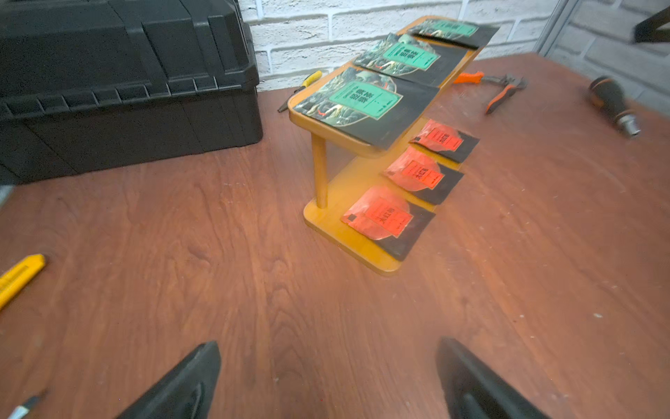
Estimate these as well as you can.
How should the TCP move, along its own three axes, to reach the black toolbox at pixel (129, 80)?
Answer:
25.2 cm left / 9.7 cm up / 27.2 cm forward
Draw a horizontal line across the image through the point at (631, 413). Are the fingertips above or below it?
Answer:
above
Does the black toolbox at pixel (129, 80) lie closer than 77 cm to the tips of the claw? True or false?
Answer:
true
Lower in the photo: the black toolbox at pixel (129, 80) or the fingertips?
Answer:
the fingertips
